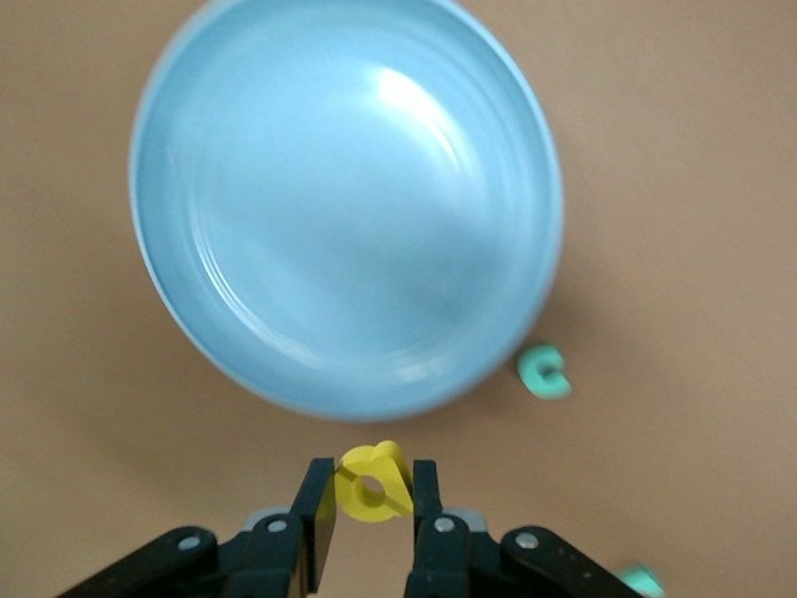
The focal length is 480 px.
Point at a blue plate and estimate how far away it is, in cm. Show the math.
Position in the image: (346, 189)
Opposite edges: (133, 210), (562, 210)
Apparent span = 562 - 133 = 429 px
Physical span: about 20.1 cm
Depth = focal length * physical span / apparent span = 480 * 20.1 / 429 = 22.5 cm
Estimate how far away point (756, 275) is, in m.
0.22
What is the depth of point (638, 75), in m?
0.20
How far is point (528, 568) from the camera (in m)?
0.10
